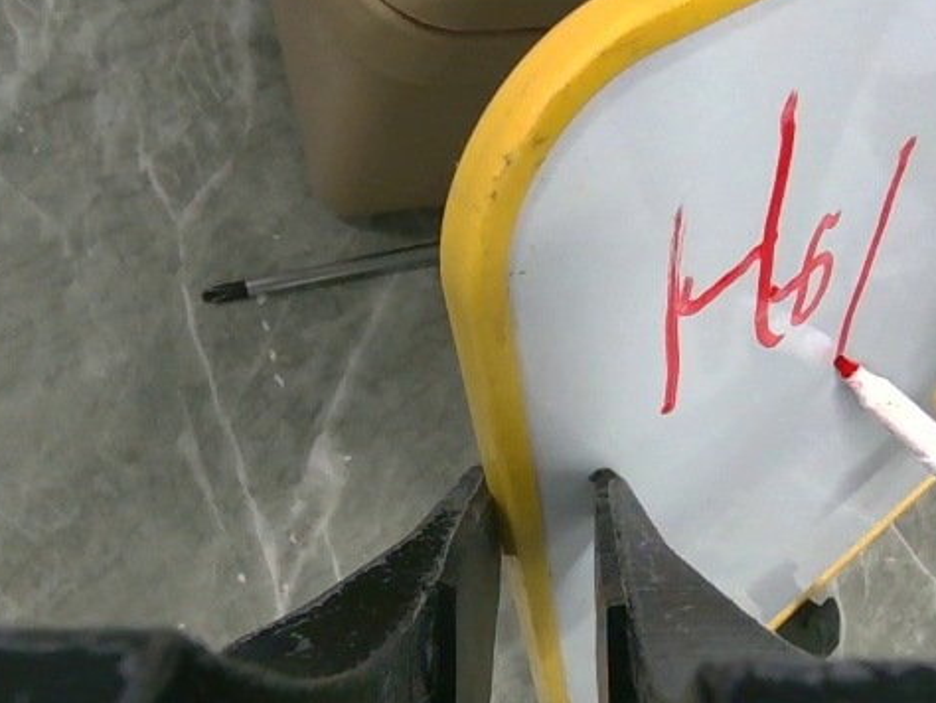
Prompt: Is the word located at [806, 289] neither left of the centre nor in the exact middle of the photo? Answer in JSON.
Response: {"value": "yes"}

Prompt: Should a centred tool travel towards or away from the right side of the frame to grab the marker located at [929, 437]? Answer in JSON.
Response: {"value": "towards"}

